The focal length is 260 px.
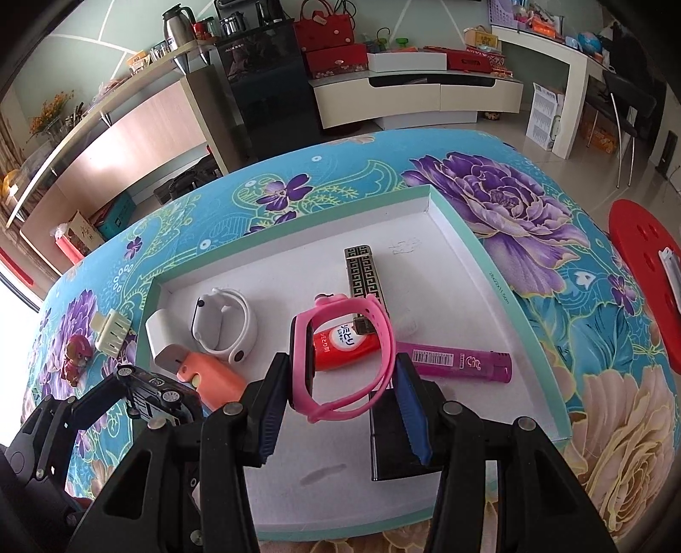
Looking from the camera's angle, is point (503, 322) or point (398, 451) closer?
point (398, 451)

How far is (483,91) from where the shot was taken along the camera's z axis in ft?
3.196

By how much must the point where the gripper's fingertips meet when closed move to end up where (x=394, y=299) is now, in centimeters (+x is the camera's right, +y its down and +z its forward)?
(4.0, -3.1, 6.2)

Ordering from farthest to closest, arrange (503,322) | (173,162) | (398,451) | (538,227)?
(173,162)
(538,227)
(503,322)
(398,451)

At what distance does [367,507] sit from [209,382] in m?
0.133

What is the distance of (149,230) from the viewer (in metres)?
0.308

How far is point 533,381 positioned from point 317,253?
0.654ft

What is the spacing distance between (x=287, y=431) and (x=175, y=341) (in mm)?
104

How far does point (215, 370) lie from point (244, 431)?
0.353 ft

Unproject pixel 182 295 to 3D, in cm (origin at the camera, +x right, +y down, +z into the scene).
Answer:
(-16.1, 0.3, 23.5)

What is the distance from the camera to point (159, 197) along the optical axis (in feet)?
3.308

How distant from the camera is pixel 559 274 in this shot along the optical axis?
6.68 inches

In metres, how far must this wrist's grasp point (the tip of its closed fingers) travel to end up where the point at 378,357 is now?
0.047

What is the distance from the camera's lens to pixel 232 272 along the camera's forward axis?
0.773 feet

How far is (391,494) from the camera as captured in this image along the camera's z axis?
0.120 meters

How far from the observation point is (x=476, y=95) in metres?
1.001

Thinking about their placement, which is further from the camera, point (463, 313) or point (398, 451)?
point (463, 313)

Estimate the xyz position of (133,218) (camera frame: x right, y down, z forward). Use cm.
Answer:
(-131.8, -47.3, 124.2)

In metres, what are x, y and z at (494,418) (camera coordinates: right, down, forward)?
(0.099, 0.080, 0.131)

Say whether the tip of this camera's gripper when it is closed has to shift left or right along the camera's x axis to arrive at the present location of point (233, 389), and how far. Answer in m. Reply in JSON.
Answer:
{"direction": "left", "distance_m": 0.070}

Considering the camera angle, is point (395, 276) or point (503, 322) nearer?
point (503, 322)

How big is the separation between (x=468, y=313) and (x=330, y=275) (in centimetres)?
11.2

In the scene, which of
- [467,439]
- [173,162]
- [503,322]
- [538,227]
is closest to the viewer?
[467,439]

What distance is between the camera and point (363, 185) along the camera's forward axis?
26.7 centimetres

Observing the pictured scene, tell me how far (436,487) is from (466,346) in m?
0.097

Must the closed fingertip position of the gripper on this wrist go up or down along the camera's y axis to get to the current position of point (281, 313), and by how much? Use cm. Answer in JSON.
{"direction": "up", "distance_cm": 2.0}

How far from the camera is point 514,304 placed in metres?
0.143
